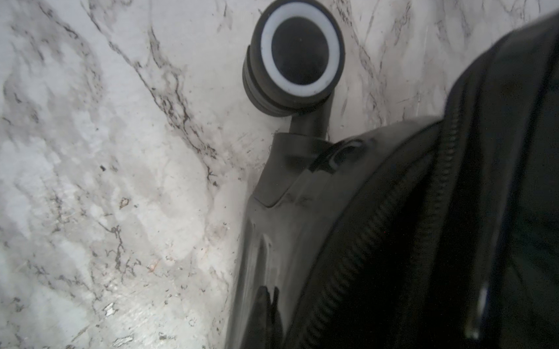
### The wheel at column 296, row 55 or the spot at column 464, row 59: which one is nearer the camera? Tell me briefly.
The wheel at column 296, row 55 is closer.

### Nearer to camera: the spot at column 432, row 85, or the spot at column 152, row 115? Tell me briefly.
The spot at column 152, row 115.

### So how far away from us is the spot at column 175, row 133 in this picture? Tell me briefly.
It's about 141 millimeters away.

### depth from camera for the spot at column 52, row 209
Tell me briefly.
Close to 119 millimeters.

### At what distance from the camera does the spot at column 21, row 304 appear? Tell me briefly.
It's roughly 118 millimeters from the lens.

